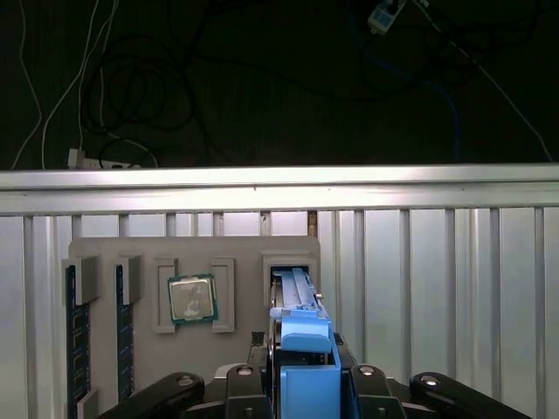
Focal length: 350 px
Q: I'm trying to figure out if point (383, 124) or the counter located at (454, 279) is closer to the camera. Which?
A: counter located at (454, 279)
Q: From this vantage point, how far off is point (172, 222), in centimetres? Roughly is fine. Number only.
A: 29
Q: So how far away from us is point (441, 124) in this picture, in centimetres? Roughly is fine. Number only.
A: 114
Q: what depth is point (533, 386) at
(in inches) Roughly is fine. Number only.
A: 12
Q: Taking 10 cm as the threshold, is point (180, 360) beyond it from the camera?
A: Yes.
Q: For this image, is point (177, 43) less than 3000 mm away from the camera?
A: Yes.
